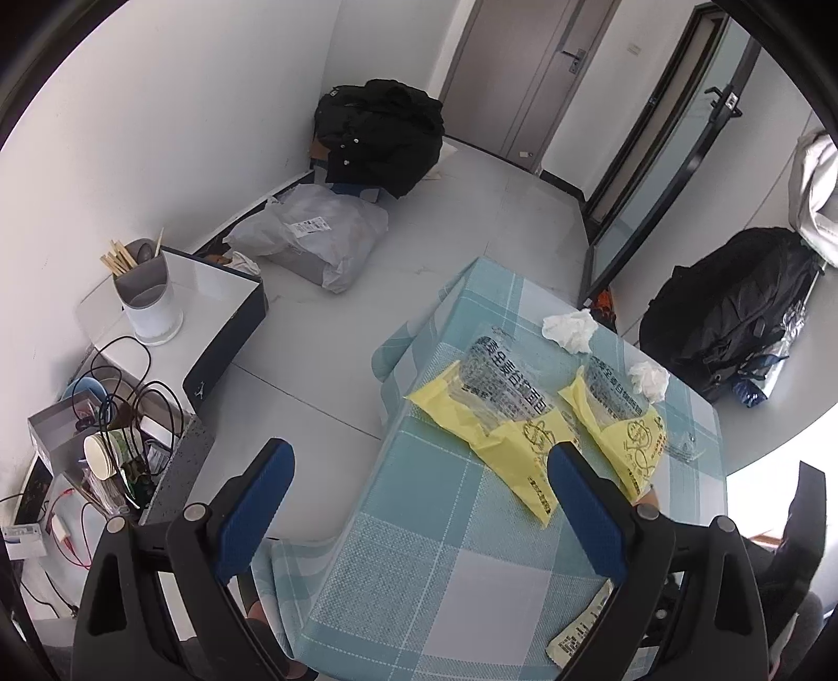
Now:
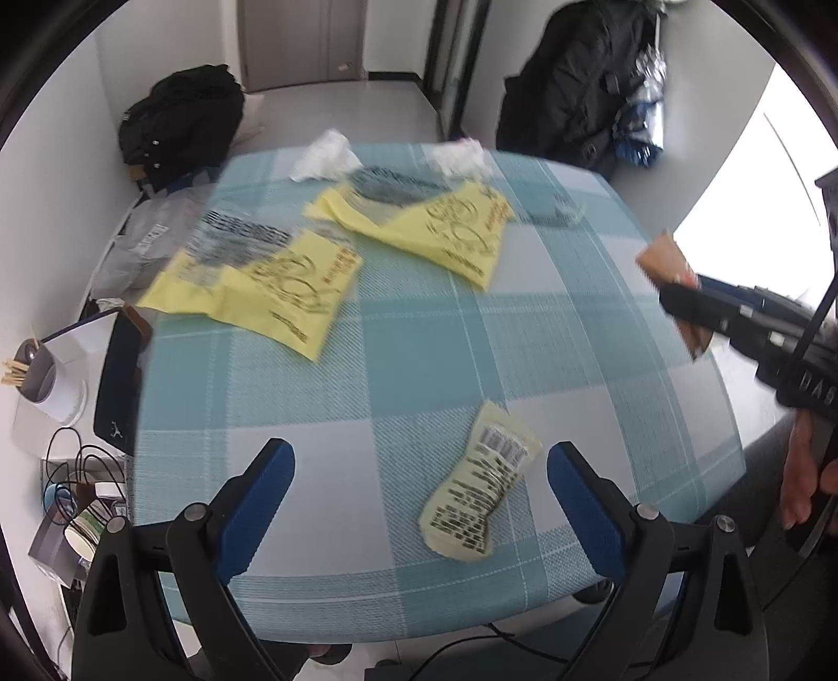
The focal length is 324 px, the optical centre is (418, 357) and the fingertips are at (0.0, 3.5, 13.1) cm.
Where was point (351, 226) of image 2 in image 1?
[583, 418]
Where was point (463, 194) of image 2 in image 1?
[646, 418]
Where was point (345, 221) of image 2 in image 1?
[581, 413]
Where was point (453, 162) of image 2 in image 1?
[648, 383]
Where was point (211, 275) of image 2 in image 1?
[488, 415]
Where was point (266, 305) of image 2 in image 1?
[530, 471]
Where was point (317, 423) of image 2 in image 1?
[520, 565]
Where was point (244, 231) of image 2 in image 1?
[513, 379]
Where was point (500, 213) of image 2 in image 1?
[661, 445]
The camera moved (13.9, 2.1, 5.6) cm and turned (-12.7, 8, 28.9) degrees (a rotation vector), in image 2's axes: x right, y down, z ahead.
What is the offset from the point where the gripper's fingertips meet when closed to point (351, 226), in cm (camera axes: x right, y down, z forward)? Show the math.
Same point in image 1: (583, 418)
Lens distortion: too large to triangulate
Estimated depth: about 19.1 cm
Right of the camera: about -4.3 cm
Down from the camera: about -8.4 cm
From the fingertips = (right, down, depth) - fingertips = (-4.3, -8.4, 19.1) - (0.0, 3.5, 13.1) = (-4.3, -11.9, 6.0) cm
Is that point where the fingertips would close? no
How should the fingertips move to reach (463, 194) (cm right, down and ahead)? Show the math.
Same point in image 1: (646, 418)
Lens distortion: too large to triangulate
Estimated depth: about 21.8 cm
Right of the camera: about 3.4 cm
Down from the camera: about -12.2 cm
From the fingertips = (right, down, depth) - fingertips = (3.4, -12.2, 21.8) - (0.0, 3.5, 13.1) = (3.4, -15.7, 8.7) cm
Is that point where the fingertips would close? no
